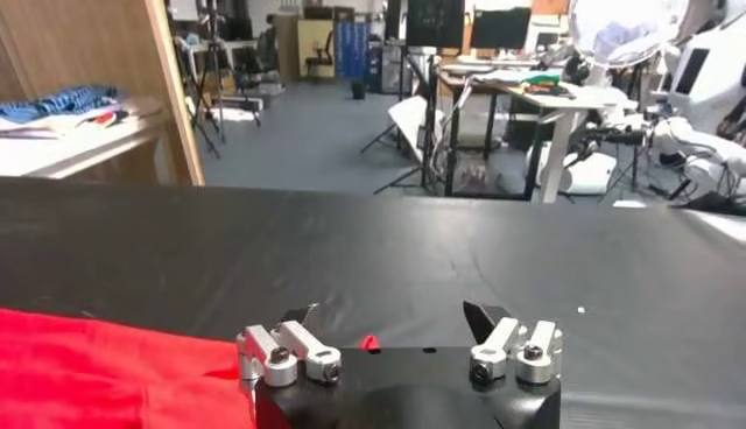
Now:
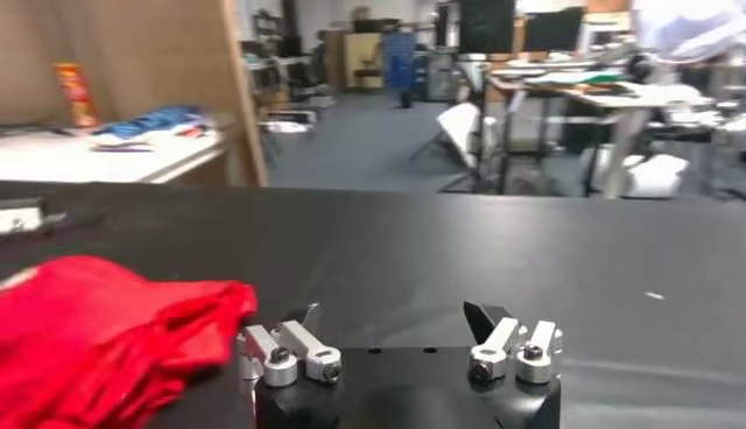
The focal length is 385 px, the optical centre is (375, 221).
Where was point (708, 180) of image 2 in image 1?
[635, 178]
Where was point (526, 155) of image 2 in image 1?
[473, 150]
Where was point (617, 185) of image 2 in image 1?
[556, 182]
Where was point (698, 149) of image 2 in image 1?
[628, 149]
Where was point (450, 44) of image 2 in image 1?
[400, 37]
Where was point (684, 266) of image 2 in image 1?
[612, 276]
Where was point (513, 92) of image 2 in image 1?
[461, 88]
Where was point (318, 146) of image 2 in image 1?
[266, 136]
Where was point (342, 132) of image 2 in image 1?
[291, 121]
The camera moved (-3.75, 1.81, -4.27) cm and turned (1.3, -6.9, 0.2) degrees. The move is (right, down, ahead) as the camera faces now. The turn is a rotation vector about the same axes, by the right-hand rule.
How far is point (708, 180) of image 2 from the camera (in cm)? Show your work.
Same point in image 1: (635, 178)
Lens distortion: small
Without the rotation = (635, 178) rotated by (-1.3, 6.9, -0.2) degrees = (708, 182)
Shift in y = 182 - 180 = 2 px, too small to triangulate
Depth by eye ≈ 253.6 cm
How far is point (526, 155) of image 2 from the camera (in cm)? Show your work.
Same point in image 1: (473, 150)
Lens distortion: small
Without the rotation = (473, 150) rotated by (-1.3, 6.9, -0.2) degrees = (523, 156)
Shift in x = 523 - 526 = -3 px, too small to triangulate
Depth by eye ≈ 339.3 cm
